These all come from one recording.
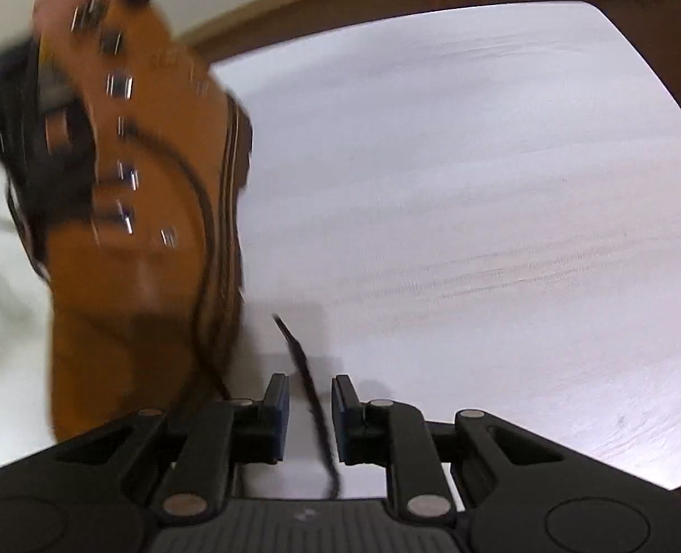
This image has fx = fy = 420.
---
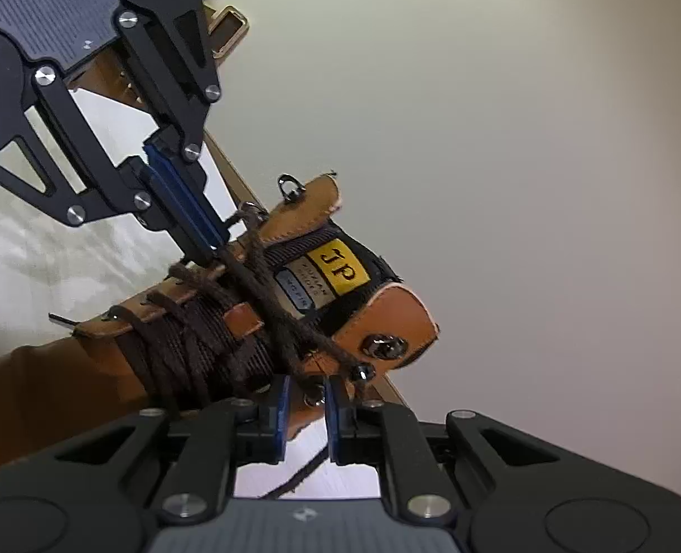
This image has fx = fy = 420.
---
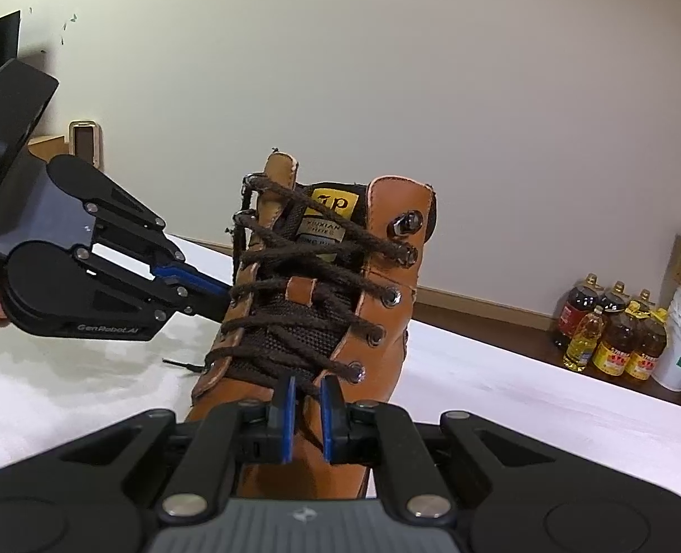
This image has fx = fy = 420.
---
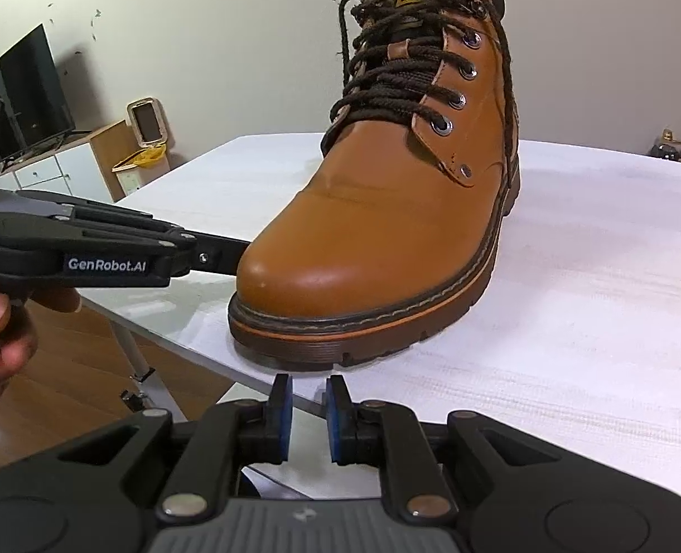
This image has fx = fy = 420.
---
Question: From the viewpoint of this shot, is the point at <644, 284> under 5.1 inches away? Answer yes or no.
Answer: No

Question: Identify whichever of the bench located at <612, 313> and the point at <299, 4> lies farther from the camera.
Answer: point at <299, 4>

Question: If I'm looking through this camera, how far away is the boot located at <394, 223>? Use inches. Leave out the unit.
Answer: 7.3

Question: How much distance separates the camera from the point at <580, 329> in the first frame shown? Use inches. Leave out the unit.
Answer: 7.5

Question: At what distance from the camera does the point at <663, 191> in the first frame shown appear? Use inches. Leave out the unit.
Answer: 8.2

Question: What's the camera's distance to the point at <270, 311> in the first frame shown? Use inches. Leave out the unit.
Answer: 9.2

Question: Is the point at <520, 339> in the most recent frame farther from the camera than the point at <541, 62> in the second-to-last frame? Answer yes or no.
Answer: No

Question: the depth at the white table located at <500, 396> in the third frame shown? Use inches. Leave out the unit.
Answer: 13.7

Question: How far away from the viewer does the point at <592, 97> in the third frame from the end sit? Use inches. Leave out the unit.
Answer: 51.5

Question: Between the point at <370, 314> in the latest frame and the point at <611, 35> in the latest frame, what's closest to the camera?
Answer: point at <370, 314> in the latest frame

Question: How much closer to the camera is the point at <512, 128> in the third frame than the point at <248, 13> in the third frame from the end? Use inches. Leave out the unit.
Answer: 17.1

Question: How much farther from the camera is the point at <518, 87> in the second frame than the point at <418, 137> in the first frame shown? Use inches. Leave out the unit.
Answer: 46.2

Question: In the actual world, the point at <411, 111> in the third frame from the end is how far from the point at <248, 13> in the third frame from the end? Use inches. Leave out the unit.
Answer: 44.1

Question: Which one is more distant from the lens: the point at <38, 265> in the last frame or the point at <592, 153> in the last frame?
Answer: point at <592, 153> in the last frame

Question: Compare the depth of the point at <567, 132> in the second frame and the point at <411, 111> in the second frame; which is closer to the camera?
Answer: point at <567, 132> in the second frame

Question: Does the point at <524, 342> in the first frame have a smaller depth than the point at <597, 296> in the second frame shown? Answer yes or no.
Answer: Yes

